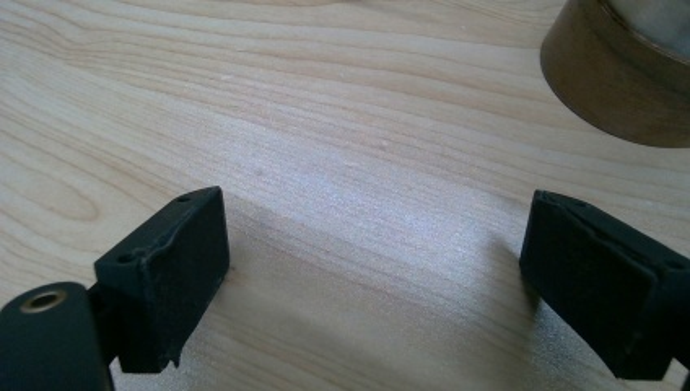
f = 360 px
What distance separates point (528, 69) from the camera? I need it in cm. 13.4 cm
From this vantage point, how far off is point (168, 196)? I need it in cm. 11.1 cm
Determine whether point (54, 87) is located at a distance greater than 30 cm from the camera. no
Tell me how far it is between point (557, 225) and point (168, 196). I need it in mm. 107 mm
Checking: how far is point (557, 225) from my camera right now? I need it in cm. 7.8 cm
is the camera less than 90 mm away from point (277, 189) no
